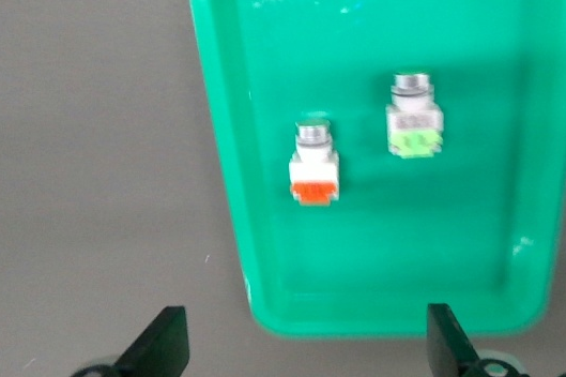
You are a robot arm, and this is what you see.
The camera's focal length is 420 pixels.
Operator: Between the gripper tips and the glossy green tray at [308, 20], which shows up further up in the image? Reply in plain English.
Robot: The glossy green tray at [308, 20] is further up in the image.
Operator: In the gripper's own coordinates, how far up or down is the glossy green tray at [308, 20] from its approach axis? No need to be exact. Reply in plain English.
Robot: Go 163 mm up.
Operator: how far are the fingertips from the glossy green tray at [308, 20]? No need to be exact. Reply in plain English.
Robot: My estimate: 225 mm.
